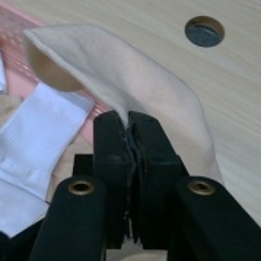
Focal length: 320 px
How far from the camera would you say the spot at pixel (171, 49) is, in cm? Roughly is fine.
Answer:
39cm.
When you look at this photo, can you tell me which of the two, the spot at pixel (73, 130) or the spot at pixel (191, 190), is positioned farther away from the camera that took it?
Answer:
The spot at pixel (73, 130).
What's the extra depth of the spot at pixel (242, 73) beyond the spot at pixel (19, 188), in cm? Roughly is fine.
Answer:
8cm.
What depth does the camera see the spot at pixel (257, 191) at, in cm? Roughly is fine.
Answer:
33cm.
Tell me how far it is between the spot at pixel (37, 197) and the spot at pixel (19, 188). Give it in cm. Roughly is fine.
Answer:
2cm.
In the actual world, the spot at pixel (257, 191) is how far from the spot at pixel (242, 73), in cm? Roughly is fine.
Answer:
14cm.
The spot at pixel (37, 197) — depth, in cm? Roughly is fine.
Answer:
31cm.
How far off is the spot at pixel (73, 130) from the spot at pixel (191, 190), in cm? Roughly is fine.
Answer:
27cm.
